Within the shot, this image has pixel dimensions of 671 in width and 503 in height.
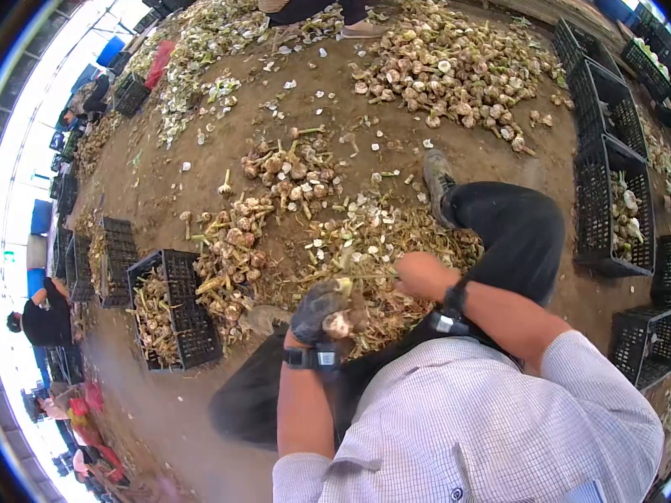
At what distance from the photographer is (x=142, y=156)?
1114 millimetres

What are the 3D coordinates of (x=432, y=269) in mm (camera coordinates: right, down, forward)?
(167, 30, 422)

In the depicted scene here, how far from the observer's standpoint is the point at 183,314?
2.560 ft

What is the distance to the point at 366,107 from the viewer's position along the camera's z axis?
838 millimetres

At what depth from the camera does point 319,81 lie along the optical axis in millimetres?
878

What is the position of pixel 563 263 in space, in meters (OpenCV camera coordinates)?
(0.730, 0.031, 0.587)

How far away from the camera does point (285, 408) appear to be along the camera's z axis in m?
0.347

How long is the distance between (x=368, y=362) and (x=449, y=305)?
0.171 m

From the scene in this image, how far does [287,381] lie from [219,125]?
109.6 centimetres

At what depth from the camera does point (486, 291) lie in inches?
13.75

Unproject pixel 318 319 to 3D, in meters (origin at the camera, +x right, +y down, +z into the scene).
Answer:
(-0.026, 0.101, 0.372)

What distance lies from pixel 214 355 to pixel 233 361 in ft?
0.265

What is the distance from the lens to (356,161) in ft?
2.794

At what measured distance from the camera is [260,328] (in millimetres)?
778

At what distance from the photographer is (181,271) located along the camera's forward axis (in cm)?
81.3

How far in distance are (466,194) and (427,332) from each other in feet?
1.204

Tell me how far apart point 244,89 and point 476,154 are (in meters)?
1.015
